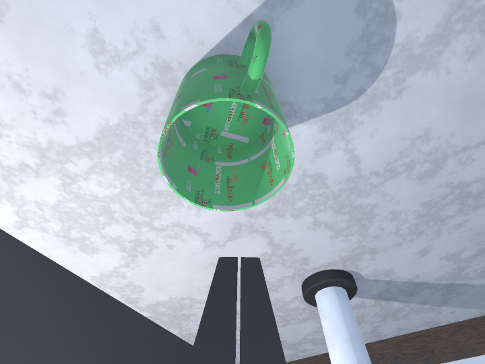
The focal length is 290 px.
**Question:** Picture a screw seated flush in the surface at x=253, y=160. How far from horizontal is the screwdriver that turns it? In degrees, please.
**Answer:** 1

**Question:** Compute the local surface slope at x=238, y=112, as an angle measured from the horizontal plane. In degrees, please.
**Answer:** 0

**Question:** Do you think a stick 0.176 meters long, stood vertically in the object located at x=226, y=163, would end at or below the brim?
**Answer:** No

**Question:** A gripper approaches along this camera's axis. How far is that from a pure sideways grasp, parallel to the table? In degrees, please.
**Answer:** 51

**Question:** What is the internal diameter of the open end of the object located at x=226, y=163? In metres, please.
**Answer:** 0.094

